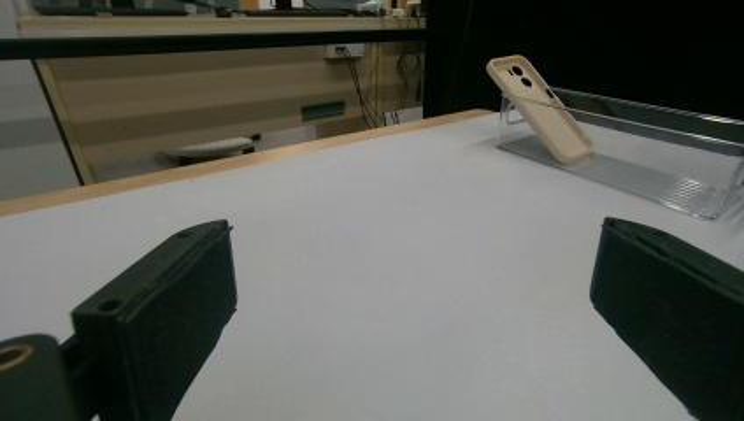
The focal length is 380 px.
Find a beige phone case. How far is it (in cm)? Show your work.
Pixel: (537, 109)
Opposite edges: (498, 58), (582, 159)
Span in pixels = sqrt((582 - 498)^2 + (159 - 58)^2) = 131 px
Real span: about 17.5 cm
Depth = focal length * real span / span in pixels = 380 * 17.5 / 131 = 50.8 cm
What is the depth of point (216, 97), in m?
1.385
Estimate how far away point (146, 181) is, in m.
0.461
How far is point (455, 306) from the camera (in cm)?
24.6
